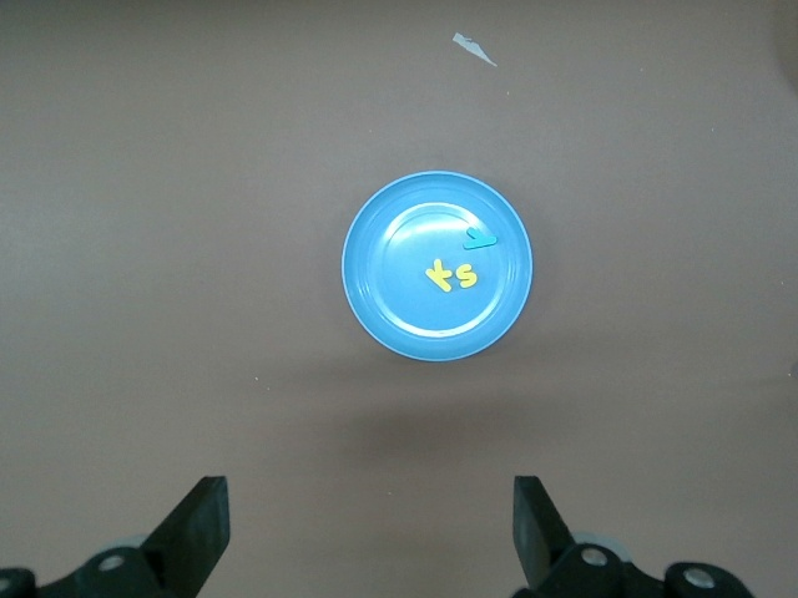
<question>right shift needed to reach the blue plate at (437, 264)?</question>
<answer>yes</answer>
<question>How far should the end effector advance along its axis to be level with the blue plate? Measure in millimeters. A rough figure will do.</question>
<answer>around 363 mm</answer>
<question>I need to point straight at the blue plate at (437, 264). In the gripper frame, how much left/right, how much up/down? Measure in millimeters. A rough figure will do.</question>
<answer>46 mm right; 73 mm up</answer>
